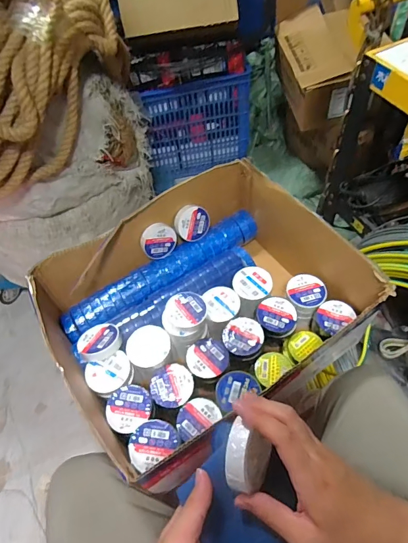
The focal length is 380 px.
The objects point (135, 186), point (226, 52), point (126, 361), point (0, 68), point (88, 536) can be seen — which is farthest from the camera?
point (226, 52)

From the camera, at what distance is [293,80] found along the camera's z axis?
113.6cm

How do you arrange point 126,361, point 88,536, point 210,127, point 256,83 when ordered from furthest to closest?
point 256,83 → point 210,127 → point 126,361 → point 88,536

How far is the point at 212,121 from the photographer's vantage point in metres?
1.399

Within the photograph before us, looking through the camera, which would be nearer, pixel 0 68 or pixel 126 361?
pixel 126 361

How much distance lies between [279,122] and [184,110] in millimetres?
431

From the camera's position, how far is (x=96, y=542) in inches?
18.83

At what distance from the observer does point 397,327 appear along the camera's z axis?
1.050m

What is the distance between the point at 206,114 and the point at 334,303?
3.232 feet

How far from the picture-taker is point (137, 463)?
49.3 cm

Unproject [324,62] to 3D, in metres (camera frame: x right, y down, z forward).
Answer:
(0.348, -0.607, 1.101)

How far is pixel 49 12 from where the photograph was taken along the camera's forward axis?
2.147 feet

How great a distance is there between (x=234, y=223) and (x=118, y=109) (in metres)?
0.441

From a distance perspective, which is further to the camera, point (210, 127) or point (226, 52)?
point (210, 127)

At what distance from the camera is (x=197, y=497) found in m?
0.317

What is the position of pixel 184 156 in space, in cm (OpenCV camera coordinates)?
(-7.6, -44.9, 148.9)

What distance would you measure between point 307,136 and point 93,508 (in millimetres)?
1278

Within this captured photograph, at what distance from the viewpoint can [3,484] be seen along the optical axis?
1002 mm

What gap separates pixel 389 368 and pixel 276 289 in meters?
0.451

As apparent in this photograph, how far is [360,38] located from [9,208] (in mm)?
811

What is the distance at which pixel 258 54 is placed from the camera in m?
1.646

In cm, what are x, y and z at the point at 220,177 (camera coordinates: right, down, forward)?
(3.1, -18.2, 74.0)

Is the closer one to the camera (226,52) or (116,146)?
(116,146)
